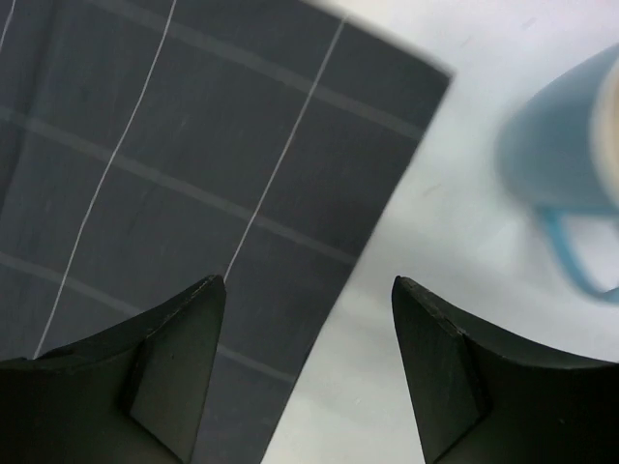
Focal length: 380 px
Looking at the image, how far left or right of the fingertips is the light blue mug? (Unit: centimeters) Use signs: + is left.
-11.3
